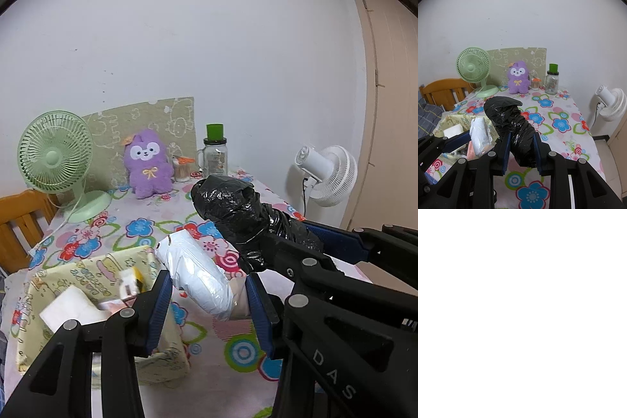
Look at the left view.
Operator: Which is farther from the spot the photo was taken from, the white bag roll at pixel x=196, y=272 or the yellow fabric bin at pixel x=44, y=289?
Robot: The yellow fabric bin.
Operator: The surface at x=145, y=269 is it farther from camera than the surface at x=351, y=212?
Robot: No.
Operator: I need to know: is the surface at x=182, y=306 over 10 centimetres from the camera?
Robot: Yes.
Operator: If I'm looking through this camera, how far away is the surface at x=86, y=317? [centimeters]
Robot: 17.1 centimetres.
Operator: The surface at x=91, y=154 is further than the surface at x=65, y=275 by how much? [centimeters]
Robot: 21.3 centimetres.
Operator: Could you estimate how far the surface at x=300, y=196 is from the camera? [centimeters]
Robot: 101.1 centimetres.
